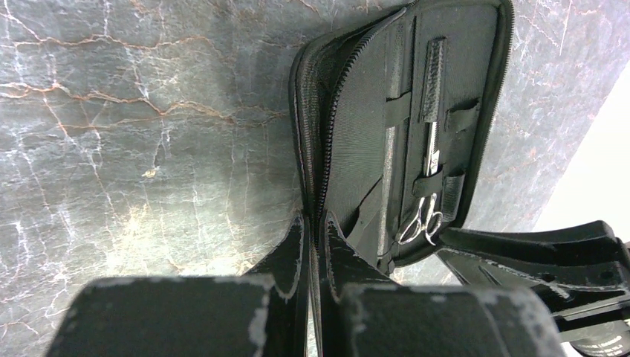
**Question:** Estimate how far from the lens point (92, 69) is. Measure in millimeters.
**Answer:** 107

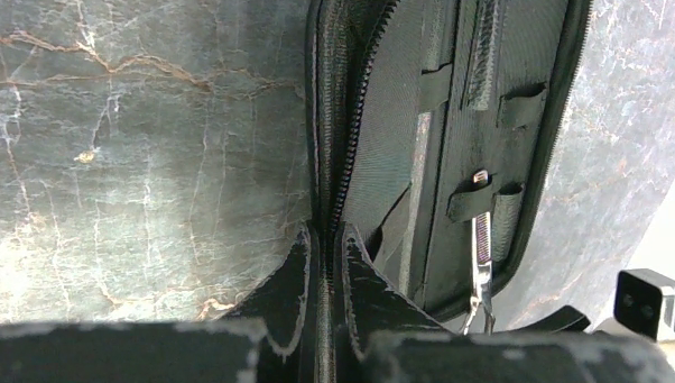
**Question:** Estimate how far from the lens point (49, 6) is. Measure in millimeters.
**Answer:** 116

